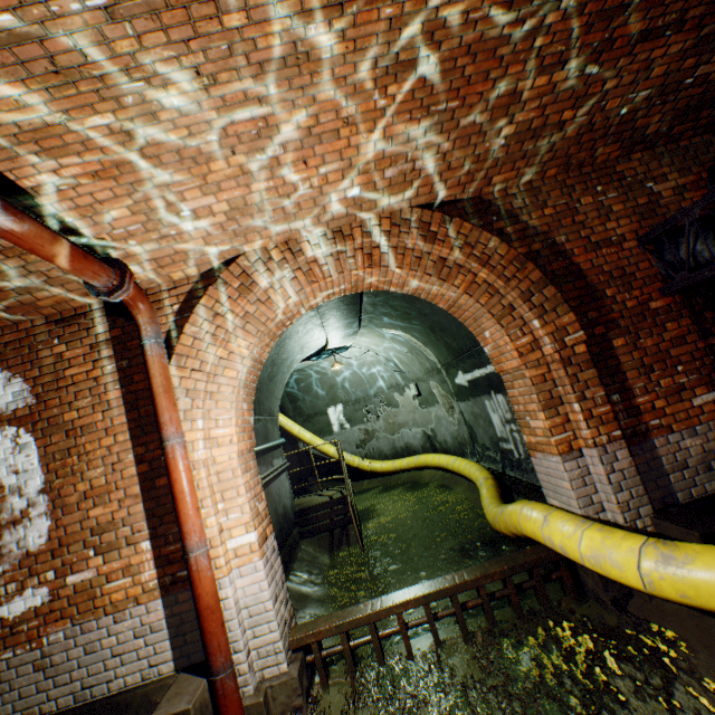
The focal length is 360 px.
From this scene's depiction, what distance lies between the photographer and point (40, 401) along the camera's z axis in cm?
372

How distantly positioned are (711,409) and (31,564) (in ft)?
23.1

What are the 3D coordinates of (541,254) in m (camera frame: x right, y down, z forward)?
(2.07, -1.16, 4.02)

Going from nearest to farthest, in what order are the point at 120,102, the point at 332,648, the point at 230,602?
the point at 120,102
the point at 230,602
the point at 332,648

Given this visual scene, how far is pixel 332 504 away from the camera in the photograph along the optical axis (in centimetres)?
841

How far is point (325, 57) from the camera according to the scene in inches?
93.1

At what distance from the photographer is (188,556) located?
3170 mm

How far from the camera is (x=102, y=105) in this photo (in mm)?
2244

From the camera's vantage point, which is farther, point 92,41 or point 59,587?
point 59,587

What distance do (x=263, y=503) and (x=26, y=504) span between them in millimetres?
2288

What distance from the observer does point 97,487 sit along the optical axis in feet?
11.8

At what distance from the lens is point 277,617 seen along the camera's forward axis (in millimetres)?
3520

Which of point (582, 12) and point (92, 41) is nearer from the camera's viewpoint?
point (92, 41)

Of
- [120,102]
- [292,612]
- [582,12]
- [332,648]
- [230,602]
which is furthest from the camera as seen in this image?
[292,612]

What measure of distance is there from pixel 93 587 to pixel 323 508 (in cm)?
543

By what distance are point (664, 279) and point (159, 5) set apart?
16.5ft

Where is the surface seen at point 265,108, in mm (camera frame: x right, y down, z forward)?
(-665, -1794, 2580)

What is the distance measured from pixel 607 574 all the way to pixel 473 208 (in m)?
3.77

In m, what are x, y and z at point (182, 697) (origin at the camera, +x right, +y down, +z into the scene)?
(-1.41, 2.75, 2.89)

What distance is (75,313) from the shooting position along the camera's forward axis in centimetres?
388

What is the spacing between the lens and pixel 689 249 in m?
3.60

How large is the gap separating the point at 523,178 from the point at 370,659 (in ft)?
18.4

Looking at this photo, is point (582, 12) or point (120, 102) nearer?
point (120, 102)
